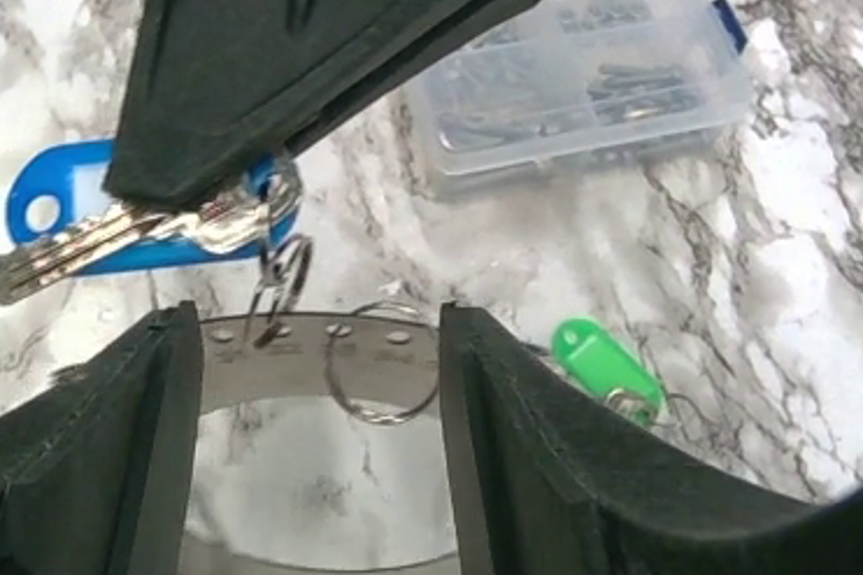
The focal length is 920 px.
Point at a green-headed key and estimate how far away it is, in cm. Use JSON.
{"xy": [605, 361], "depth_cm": 35.7}
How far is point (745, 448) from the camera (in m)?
0.343
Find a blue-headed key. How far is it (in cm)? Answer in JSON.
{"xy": [66, 194], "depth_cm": 14.7}
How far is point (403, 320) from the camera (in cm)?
37.0
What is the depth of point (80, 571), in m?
0.087
